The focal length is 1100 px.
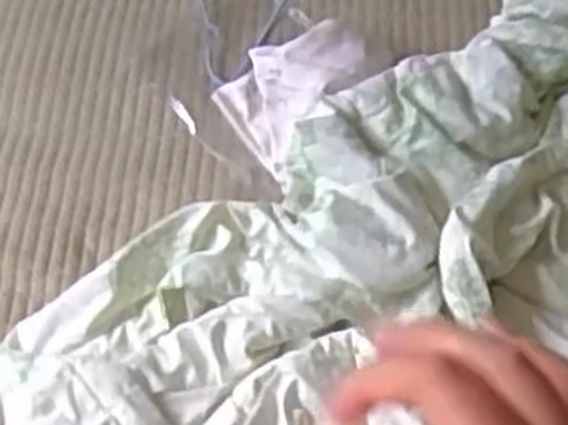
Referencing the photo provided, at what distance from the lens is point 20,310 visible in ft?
3.626

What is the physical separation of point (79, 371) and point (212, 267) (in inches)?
6.40

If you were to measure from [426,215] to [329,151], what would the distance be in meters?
0.115

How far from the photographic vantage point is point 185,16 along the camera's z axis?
1335mm

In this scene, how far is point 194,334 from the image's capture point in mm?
1053

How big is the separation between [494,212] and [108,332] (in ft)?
1.323

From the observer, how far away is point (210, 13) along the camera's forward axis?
1.336m

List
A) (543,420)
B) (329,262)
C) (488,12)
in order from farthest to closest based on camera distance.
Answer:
(488,12), (329,262), (543,420)

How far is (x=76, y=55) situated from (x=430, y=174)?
0.456 meters

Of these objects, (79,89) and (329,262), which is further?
(79,89)

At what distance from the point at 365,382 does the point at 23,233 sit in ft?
2.855

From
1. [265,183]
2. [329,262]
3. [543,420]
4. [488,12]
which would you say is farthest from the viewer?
[488,12]

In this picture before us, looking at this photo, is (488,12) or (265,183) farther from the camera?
(488,12)

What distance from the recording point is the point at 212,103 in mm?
1248

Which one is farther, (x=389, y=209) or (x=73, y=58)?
(x=73, y=58)

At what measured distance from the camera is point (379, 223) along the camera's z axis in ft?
3.588

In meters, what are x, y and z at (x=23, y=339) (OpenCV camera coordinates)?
(-0.252, 0.123, 1.060)

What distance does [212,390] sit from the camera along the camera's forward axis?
1035mm

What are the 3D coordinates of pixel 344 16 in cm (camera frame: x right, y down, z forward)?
(7.4, -24.1, 135.9)

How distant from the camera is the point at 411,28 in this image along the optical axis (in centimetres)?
135.3

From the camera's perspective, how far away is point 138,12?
1.356m

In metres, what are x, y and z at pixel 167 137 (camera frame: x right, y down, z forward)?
(-0.131, -0.085, 1.237)

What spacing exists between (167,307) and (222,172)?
0.644 feet
